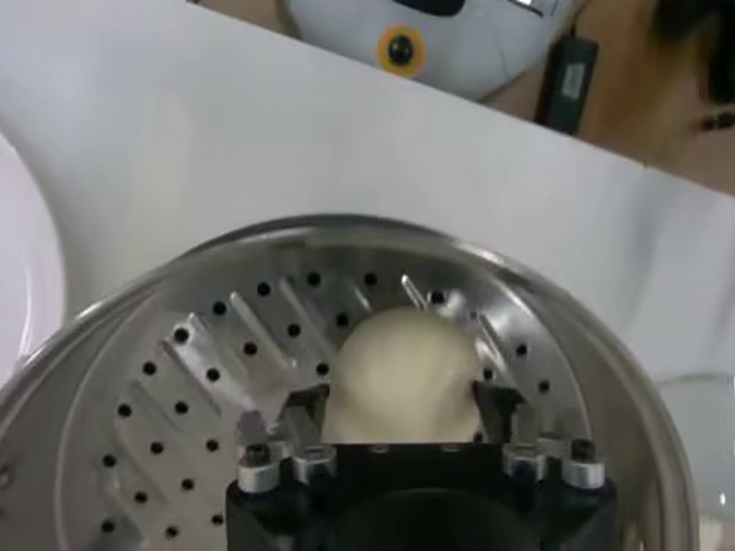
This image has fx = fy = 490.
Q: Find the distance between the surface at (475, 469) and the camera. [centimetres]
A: 15.1
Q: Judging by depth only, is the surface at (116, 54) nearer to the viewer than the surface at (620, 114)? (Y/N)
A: Y
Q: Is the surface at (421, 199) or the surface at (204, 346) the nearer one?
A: surface at (204, 346)
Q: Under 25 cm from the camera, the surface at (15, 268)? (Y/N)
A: N
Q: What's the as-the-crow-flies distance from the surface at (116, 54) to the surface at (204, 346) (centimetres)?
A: 24.4
